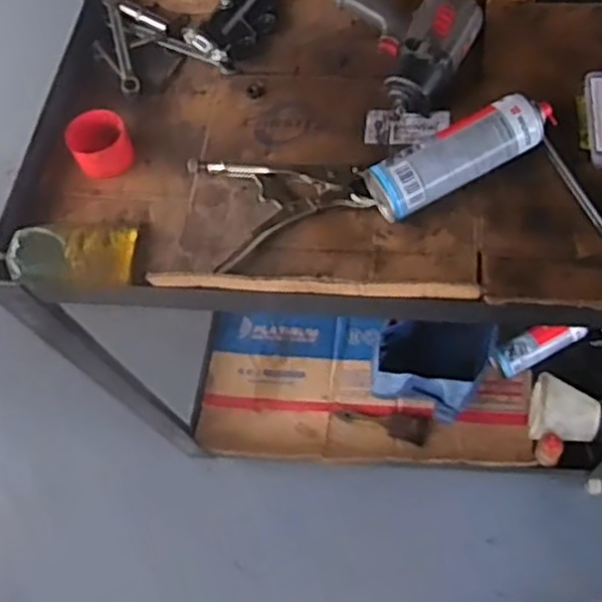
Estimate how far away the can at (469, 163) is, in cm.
81.8
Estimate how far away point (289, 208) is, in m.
0.82
